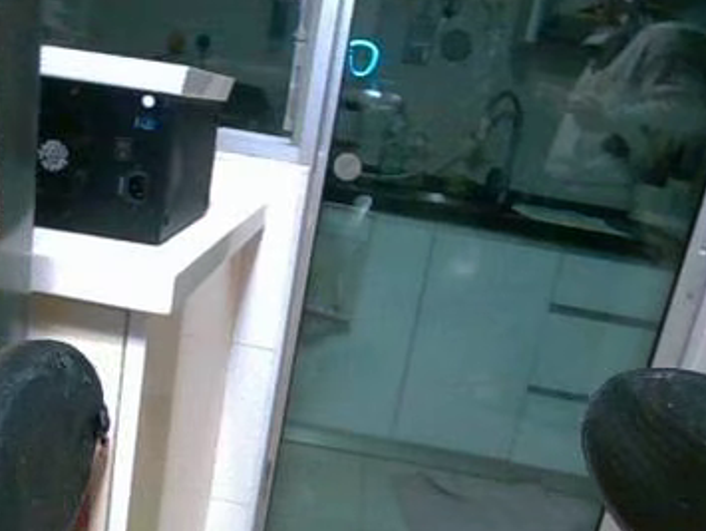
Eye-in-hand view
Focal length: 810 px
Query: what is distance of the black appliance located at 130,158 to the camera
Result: 742 mm
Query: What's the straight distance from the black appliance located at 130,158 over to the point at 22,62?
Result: 270 mm
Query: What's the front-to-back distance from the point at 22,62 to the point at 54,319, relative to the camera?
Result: 209 mm
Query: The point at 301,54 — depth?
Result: 1112 mm
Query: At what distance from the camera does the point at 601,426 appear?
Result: 98 mm
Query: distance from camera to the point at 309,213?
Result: 1182 mm
